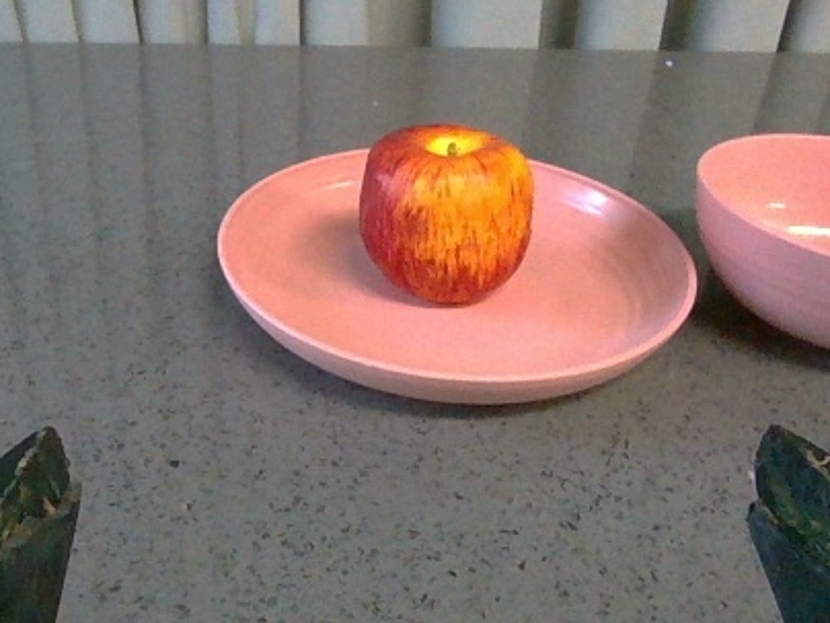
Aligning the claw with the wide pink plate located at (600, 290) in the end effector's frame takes 11 cm to the right and 11 cm down.
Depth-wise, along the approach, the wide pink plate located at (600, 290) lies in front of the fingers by 22 cm.
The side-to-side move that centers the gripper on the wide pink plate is 11 cm to the right.
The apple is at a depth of 31 cm.
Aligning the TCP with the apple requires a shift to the right.
